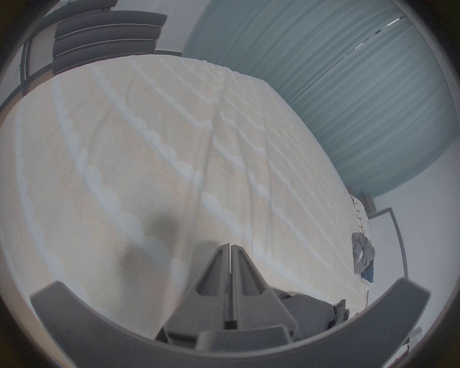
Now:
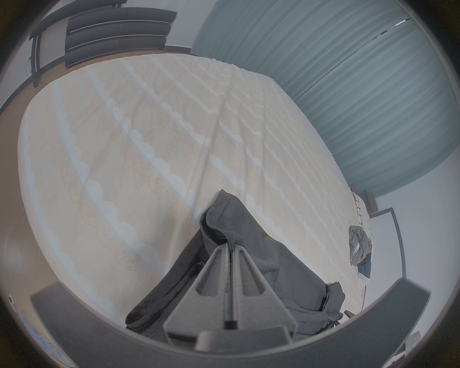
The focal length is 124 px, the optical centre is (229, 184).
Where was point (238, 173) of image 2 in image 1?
[241, 213]
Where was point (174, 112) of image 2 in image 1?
[150, 131]
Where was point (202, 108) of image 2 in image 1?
[189, 121]
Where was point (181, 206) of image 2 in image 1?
[168, 280]
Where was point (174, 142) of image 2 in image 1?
[148, 180]
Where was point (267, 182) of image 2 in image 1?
[276, 215]
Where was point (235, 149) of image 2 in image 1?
[235, 177]
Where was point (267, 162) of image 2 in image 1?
[274, 187]
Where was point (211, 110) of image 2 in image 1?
[201, 124]
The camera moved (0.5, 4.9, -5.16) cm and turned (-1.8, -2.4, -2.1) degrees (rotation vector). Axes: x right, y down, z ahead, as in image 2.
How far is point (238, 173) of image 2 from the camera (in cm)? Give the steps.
In image 1: (241, 213)
Lens distortion: small
Without the rotation = (241, 213) rotated by (1.8, 2.4, 2.1) degrees = (245, 210)
Disparity in y = 210 - 173 = 37 px
Pixels from centre = 210 - 184 = 26 px
Depth = (focal length * move down - pixels from centre * move ahead) / disparity = (124 * 4.9 - 26 * (-5.16)) / 37 = (607.6 - (-134.16)) / 37 = 741.76 / 37 = 20.0 cm
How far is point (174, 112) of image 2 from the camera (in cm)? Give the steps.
In image 1: (150, 131)
Lens distortion: too large to triangulate
Estimated depth: about 18.1 cm
